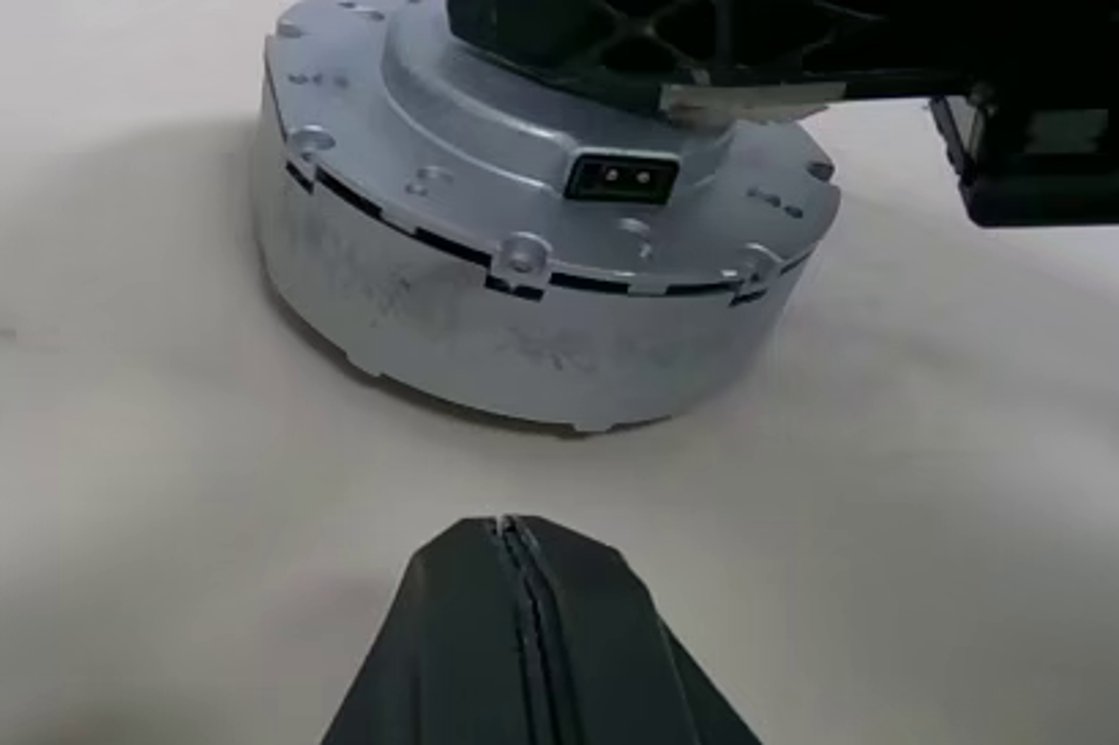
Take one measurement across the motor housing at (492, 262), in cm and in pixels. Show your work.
True size ≈ 4.9 cm
Edges: (435, 397), (566, 94)
Size in pixels = sqrt((566 - 435)^2 + (397 - 94)^2) = 330 px
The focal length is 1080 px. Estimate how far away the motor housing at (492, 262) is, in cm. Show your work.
Depth = focal length * true size / size in pixels = 1080 * 4.9 / 330 = 16.0 cm
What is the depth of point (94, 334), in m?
0.168
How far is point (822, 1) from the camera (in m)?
0.131
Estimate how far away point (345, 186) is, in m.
0.155
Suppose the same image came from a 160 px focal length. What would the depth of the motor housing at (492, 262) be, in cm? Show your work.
Depth = focal length * true size / size in pixels = 160 * 4.9 / 330 = 2.4 cm
